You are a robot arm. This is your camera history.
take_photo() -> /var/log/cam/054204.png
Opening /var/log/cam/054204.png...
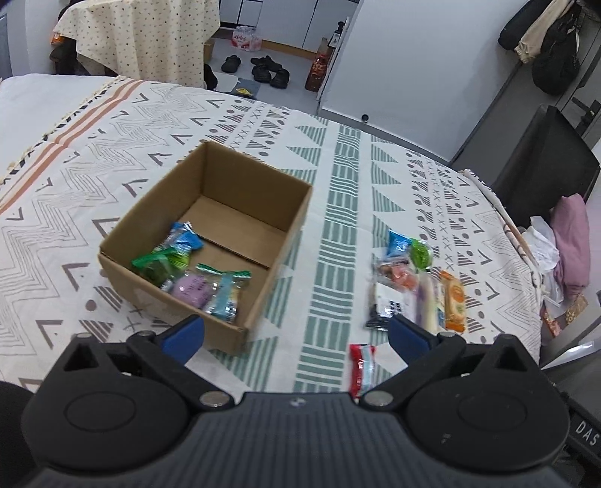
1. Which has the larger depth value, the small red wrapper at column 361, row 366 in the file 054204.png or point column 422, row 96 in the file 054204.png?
I'd go with point column 422, row 96 in the file 054204.png.
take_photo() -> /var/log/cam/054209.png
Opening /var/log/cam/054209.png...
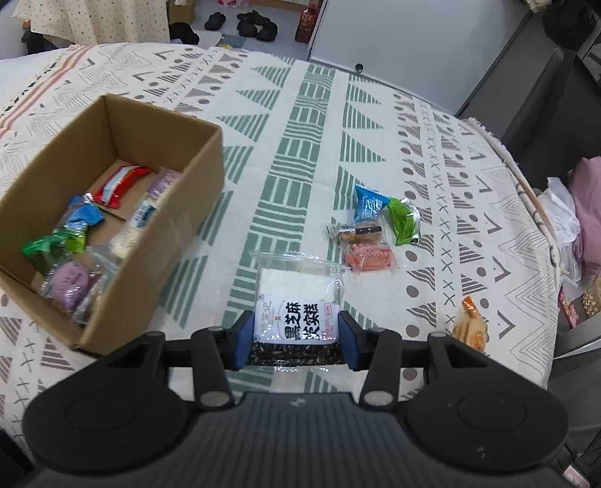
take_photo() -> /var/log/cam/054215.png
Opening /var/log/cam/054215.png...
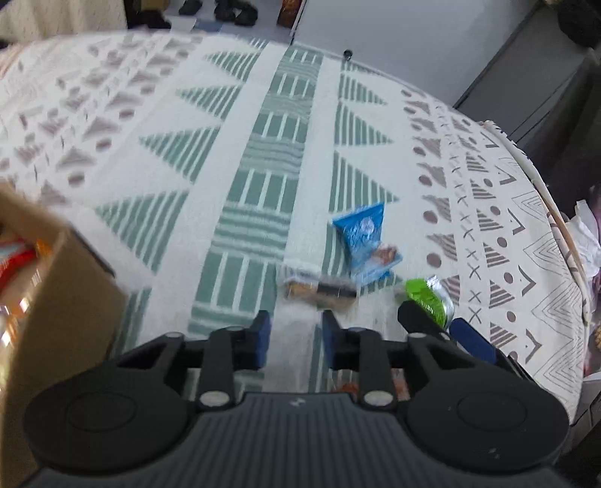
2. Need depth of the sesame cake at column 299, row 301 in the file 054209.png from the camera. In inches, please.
That's 5.6 inches.
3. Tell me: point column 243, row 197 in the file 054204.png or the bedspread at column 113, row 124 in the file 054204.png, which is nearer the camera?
Pretty sure it's point column 243, row 197 in the file 054204.png.
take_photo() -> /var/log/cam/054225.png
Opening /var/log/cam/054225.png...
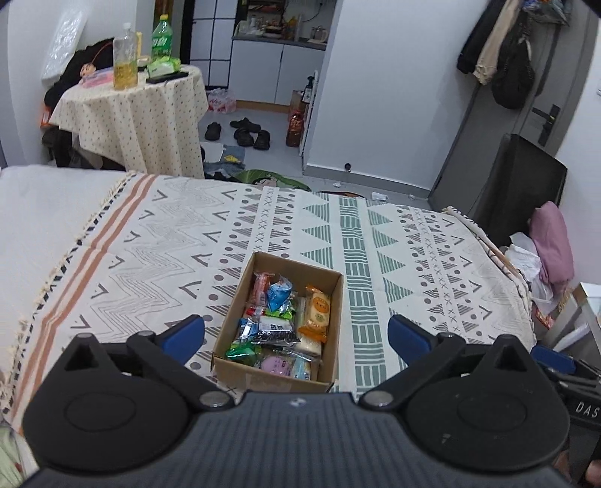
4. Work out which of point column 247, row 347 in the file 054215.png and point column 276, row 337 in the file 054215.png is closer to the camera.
Point column 247, row 347 in the file 054215.png is closer to the camera.
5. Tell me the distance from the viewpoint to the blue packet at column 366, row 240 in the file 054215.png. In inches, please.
Somewhere near 8.1 inches.
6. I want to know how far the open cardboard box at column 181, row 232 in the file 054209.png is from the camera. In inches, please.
Around 8.3 inches.
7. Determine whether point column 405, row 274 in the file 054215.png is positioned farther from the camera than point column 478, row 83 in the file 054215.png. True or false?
False.
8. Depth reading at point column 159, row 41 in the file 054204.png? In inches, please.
About 23.6 inches.
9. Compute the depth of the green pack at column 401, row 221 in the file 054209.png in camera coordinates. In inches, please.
12.2 inches, roughly.
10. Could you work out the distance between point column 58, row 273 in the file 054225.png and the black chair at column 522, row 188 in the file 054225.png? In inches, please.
Around 52.5 inches.
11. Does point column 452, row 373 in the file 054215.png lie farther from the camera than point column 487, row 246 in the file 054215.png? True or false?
False.
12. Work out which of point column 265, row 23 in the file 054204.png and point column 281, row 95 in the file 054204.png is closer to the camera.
Point column 281, row 95 in the file 054204.png is in front.
